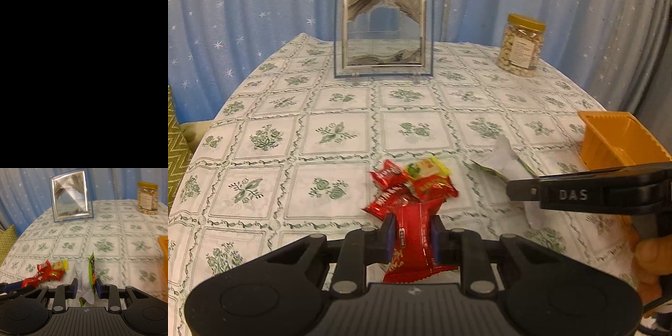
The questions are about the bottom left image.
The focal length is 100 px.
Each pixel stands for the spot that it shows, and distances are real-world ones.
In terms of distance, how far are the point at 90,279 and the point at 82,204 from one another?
11.92 inches

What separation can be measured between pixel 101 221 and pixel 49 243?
0.200 m

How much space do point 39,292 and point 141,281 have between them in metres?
0.173

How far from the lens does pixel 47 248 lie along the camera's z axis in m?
0.299

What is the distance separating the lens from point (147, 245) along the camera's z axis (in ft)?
0.695

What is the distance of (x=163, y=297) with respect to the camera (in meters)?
0.119

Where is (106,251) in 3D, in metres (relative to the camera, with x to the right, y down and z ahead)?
(0.054, -0.002, 0.232)

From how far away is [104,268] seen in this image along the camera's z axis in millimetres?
200

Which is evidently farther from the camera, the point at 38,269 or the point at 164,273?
the point at 38,269

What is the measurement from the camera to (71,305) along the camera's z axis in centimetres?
15.3

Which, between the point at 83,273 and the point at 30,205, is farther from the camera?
the point at 30,205

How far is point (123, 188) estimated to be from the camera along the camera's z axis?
49.2 centimetres

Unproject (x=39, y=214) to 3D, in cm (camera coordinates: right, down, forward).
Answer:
(-41.0, -35.2, 77.9)

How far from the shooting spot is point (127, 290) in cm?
7.8

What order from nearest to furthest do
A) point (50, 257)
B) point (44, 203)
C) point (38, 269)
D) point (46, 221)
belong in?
point (38, 269), point (50, 257), point (46, 221), point (44, 203)

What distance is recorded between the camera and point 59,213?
377 mm

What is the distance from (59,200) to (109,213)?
0.709 feet

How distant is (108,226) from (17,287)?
1.005 ft

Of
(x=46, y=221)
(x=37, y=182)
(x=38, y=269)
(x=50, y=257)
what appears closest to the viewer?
(x=38, y=269)

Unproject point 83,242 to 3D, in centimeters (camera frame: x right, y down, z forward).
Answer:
(-0.1, -2.8, 27.4)

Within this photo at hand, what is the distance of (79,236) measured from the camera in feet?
0.976

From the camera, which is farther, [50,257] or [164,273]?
[50,257]

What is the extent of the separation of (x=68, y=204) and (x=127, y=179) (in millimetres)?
466
